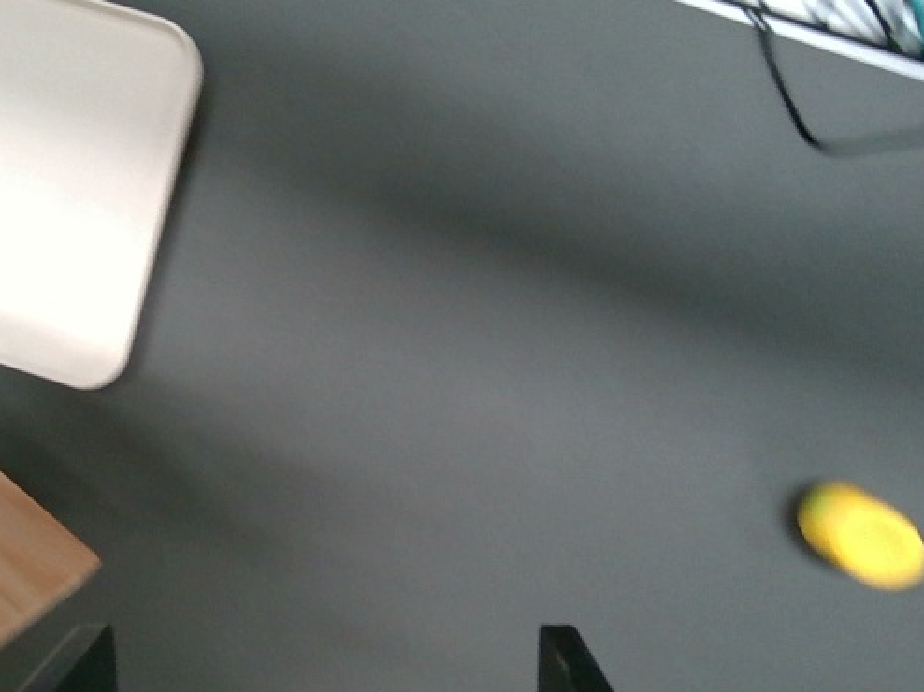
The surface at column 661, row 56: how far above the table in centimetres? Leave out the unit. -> 0.0
